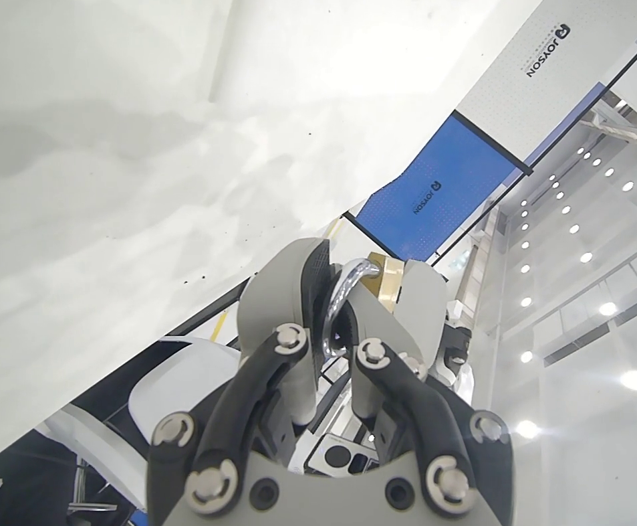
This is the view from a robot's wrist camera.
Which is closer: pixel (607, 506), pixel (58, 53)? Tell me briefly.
It's pixel (58, 53).

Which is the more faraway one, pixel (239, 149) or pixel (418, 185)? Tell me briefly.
pixel (418, 185)

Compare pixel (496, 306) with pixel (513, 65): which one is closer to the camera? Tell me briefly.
That's pixel (513, 65).

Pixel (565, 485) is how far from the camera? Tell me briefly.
The depth is 487 cm.

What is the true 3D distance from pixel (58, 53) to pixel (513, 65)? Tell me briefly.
Approximately 337 cm.

